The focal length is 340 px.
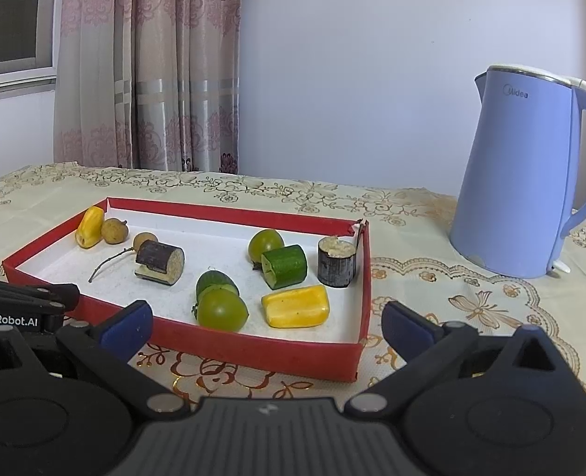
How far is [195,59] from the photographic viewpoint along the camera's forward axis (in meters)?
0.982

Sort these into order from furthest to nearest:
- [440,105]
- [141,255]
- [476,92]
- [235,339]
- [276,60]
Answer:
[276,60]
[440,105]
[476,92]
[141,255]
[235,339]

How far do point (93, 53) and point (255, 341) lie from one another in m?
0.904

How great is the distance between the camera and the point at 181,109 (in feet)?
3.258

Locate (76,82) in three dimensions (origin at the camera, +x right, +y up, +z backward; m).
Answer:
(-0.583, 0.420, -0.737)

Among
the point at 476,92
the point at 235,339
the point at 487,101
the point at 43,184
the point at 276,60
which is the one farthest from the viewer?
the point at 276,60

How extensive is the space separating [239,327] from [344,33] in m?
1.069

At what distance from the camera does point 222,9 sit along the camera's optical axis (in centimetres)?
101.6

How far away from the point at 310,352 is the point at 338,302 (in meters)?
0.096

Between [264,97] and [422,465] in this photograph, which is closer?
[422,465]

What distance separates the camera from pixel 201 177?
0.582m

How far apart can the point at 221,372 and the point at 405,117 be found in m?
0.997

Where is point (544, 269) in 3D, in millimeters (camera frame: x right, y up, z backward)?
(304, -42, -335)

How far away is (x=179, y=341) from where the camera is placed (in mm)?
215

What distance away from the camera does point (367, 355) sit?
0.236 metres

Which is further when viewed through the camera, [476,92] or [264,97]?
[264,97]

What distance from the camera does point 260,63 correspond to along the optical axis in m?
1.177

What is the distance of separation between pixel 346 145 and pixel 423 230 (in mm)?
762

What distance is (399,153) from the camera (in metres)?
1.059

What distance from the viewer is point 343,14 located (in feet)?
3.153

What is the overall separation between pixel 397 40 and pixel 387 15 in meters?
0.089

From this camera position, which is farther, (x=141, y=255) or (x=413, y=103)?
(x=413, y=103)

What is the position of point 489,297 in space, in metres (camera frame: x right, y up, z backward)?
(0.197, -0.061, -0.303)
